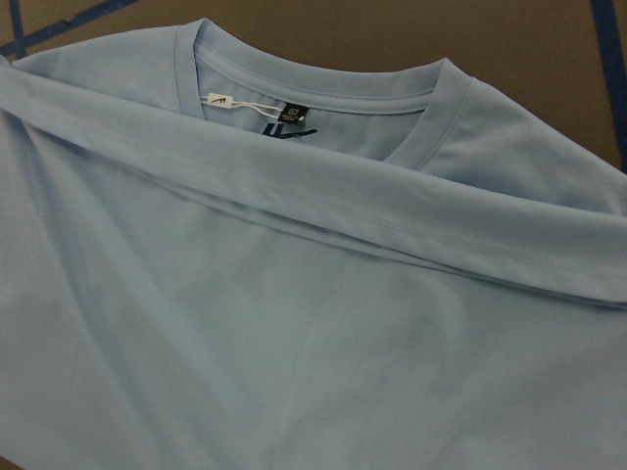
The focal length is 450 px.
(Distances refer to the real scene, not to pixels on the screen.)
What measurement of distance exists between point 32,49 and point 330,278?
0.29m

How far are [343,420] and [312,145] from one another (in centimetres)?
17.0

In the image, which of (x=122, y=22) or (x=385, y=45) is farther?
(x=122, y=22)

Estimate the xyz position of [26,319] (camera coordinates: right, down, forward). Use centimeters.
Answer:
(-22.7, 6.8, 35.6)

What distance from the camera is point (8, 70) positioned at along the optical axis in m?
0.35

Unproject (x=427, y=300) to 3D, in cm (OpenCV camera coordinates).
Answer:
(6.5, 3.8, 26.0)

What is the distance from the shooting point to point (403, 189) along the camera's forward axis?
0.859 ft

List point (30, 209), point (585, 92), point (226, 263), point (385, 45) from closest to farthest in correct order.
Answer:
point (585, 92), point (385, 45), point (226, 263), point (30, 209)

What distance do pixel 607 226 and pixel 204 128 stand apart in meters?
0.24

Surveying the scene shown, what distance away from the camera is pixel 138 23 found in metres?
0.32

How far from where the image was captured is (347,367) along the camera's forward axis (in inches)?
10.83

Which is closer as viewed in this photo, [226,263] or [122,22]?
[226,263]

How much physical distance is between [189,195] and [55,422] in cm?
21.1

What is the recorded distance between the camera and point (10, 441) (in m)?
0.36

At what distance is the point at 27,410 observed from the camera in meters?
0.36

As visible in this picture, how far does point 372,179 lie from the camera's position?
0.874 feet

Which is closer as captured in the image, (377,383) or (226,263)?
(377,383)

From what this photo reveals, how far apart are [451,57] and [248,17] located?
0.13 metres

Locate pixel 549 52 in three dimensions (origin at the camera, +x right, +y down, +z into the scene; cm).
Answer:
(12.4, -9.6, 23.9)

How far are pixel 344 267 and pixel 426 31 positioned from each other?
5.69 inches

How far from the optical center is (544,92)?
241mm

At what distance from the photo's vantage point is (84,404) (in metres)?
0.34

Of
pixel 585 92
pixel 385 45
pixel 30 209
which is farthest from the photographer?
pixel 30 209
